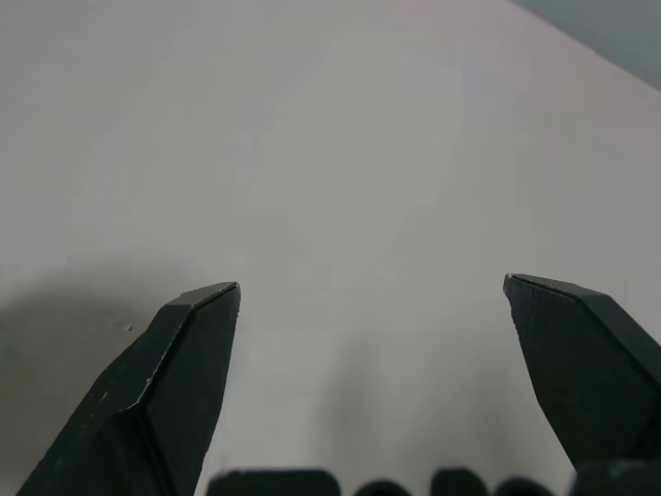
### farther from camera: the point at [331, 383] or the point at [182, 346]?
It would be the point at [331, 383].

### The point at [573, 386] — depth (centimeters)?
Estimated at 7.6 centimetres.

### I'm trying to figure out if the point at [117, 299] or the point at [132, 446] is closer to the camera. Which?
It looks like the point at [132, 446] is nearer.

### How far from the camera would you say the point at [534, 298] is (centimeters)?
It's about 9.0 centimetres away.

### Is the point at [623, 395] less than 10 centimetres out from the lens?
Yes

